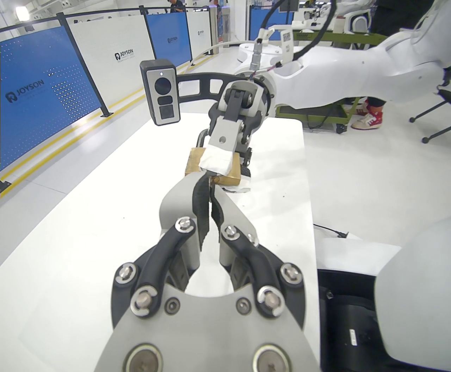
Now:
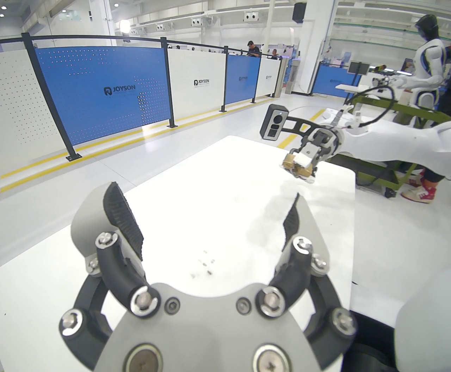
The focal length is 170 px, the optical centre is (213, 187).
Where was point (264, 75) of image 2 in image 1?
[195, 32]
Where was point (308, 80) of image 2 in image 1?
[243, 28]
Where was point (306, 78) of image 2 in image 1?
[240, 26]
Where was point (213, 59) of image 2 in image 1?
[130, 24]
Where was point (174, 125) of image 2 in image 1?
[109, 113]
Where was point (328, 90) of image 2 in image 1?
hidden
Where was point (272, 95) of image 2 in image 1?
[210, 53]
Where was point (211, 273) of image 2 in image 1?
hidden
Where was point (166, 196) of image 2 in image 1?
[80, 224]
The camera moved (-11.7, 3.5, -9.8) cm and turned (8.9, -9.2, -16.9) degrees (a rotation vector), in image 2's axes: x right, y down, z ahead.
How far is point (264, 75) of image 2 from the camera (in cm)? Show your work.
In image 1: (195, 32)
Lens distortion: too large to triangulate
Depth by eye ~ 428.4 cm
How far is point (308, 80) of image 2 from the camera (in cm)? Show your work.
In image 1: (243, 28)
Lens distortion: too large to triangulate
Depth by eye ~ 517.0 cm
